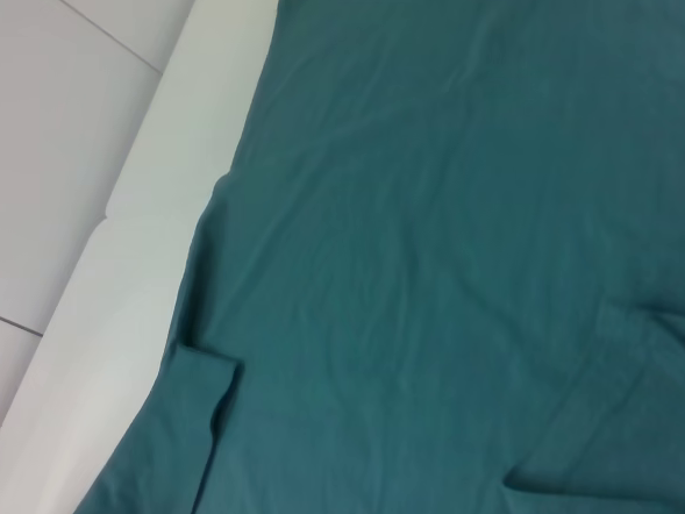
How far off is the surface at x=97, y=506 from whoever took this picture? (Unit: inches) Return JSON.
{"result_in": 21.5}
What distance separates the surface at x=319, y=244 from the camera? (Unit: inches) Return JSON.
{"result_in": 20.4}
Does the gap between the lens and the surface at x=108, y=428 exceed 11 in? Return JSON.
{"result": true}
